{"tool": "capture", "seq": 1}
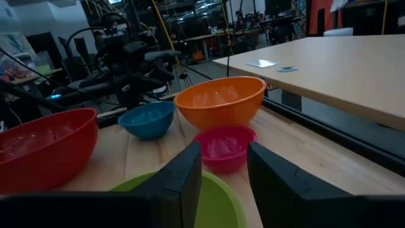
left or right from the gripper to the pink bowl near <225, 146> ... Right
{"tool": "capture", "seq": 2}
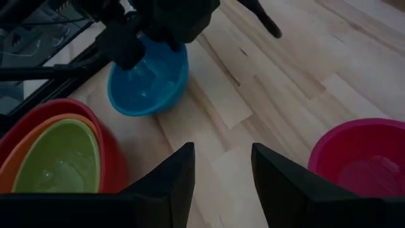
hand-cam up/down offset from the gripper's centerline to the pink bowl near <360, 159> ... 6.8 centimeters down
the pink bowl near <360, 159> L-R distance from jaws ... 16.0 centimeters right
